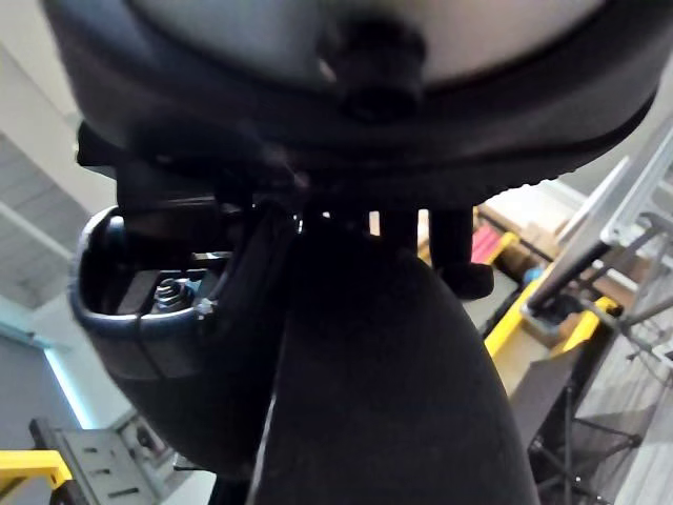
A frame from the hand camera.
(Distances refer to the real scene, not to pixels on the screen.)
How far would I have to move to get from the spot at pixel [567, 158] to the spot at pixel [159, 229] in a straight line?
Answer: 0.083 meters
Which is closer to the camera if you compare the spot at pixel [398, 201] and the spot at pixel [386, 444]?
Answer: The spot at pixel [386, 444]
Tell me the distance between the camera and the spot at pixel [461, 363].
Answer: 0.061 meters
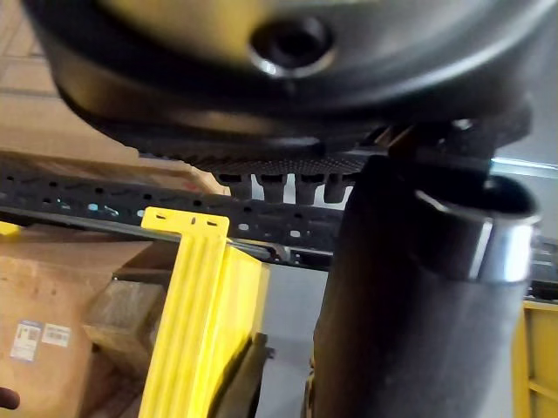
How far would I have to move to get from the spot at pixel [346, 239] to the spot at pixel [260, 162] in a straight line?
Answer: 0.030 meters
Which is closer to the camera if you compare the spot at pixel [67, 306] and the spot at pixel [472, 234]?
Answer: The spot at pixel [472, 234]
Tell me the distance between the camera and the spot at pixel [16, 388].
Answer: 0.452 meters
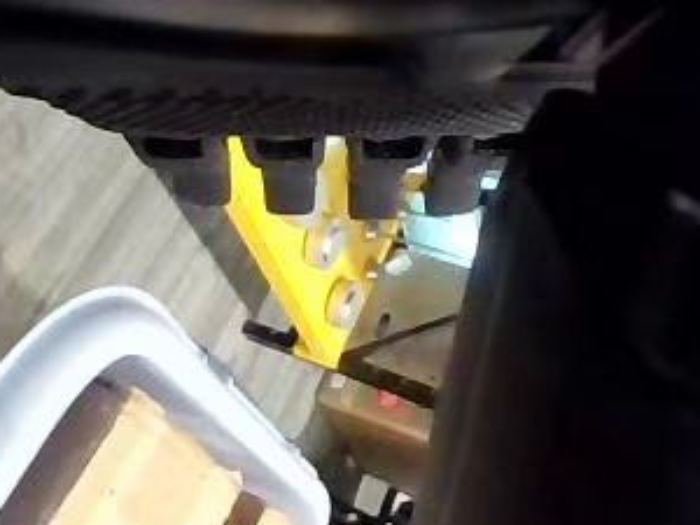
How far would I have to move to get from the spot at pixel [75, 262] to the spot at pixel [162, 446] in a straight line?
Answer: 0.750 meters
Which is closer to the camera if you compare the spot at pixel [383, 124] and the spot at pixel [241, 407]?
Answer: The spot at pixel [383, 124]
Tell me the distance between the camera and the spot at pixel [162, 446].
Answer: 0.326 meters
